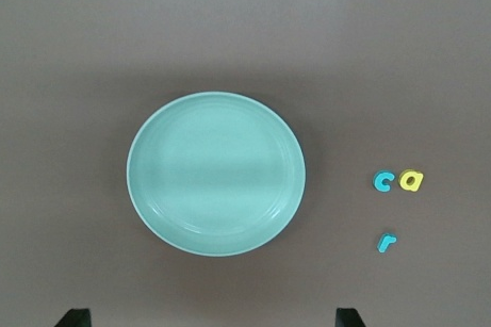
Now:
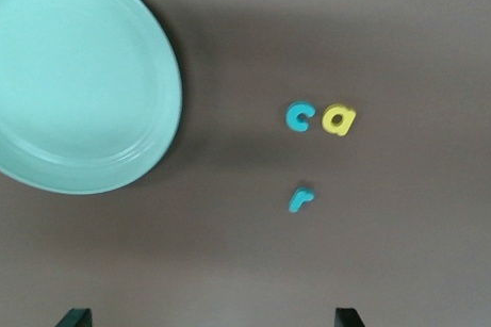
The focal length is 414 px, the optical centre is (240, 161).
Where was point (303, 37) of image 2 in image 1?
[383, 127]
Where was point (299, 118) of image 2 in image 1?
[384, 182]
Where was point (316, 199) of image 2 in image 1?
[398, 241]
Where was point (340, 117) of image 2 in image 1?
[412, 178]
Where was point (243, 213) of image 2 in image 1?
[343, 258]
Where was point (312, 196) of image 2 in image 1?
[395, 239]
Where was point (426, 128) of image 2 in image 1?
[475, 179]
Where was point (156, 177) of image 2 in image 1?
[277, 237]
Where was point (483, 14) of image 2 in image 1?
out of view
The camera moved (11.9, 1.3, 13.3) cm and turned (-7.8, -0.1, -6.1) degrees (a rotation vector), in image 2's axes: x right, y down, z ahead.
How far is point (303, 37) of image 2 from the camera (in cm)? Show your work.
Match in image 1: (383, 127)
Lens distortion: small
With the camera's turn undone = (383, 127) rotated by (7.8, 0.1, 6.1) degrees = (392, 85)
Disparity in x = 392 − 303 = 89 px
Pixels from centre = 392 − 240 = 152 px
Depth = (focal length × move right − pixels from centre × move ahead) ÷ disparity = (414 × 11.9 − 152 × 13.3) ÷ 89 = (4926.6 − 2021.6) ÷ 89 = 2905 ÷ 89 = 32.6 cm
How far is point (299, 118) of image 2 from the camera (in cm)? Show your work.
Match in image 1: (384, 182)
Lens distortion: small
With the camera's turn undone = (384, 182) rotated by (7.8, 0.1, 6.1) degrees = (385, 141)
Disparity in x = 385 − 299 = 86 px
Pixels from centre = 385 − 240 = 145 px
Depth = (focal length × move right − pixels from centre × move ahead) ÷ disparity = (414 × 11.9 − 145 × 13.3) ÷ 86 = (4926.6 − 1928.5) ÷ 86 = 2998.1 ÷ 86 = 34.9 cm
